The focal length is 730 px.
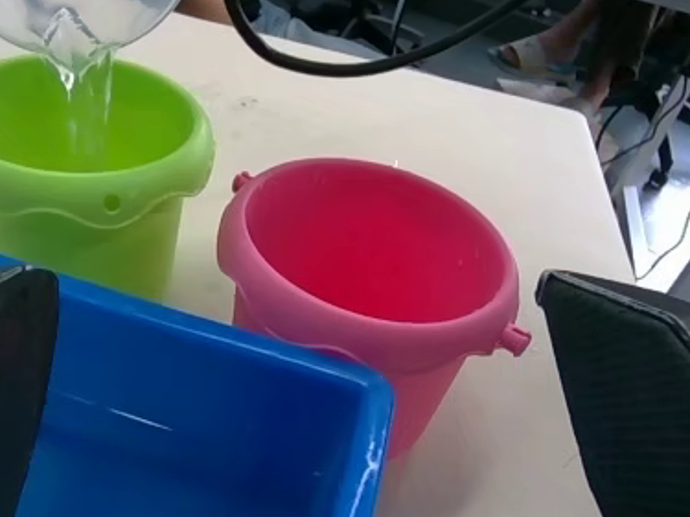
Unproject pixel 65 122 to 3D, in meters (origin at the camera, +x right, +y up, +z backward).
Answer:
(-0.122, 0.059, -0.309)

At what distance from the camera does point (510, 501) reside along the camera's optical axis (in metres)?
0.281

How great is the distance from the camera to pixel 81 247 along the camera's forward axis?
25.8 cm

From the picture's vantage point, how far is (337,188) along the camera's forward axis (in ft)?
0.959

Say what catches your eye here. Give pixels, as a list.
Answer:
- lime green bucket [72,164]

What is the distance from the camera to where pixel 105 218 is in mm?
253

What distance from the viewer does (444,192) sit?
291mm

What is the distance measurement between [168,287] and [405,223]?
10.7 centimetres

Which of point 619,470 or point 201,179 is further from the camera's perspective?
point 201,179

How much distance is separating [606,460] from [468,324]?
14.4 cm

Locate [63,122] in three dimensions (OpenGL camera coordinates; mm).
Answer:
(-123, 59, -309)

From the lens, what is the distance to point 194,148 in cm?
27.4

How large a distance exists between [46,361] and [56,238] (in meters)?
0.172

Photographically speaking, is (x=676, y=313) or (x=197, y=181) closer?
(x=676, y=313)

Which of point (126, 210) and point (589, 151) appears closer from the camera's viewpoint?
point (126, 210)

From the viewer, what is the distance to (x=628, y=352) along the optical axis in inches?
3.18

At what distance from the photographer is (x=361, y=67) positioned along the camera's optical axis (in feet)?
1.072
